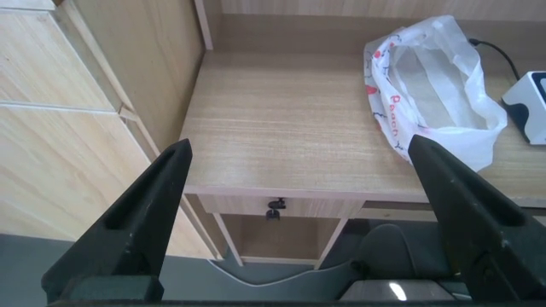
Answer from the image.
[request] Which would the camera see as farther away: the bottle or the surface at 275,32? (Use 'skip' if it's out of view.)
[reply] skip
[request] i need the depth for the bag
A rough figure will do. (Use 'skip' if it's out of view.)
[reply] 54 cm.
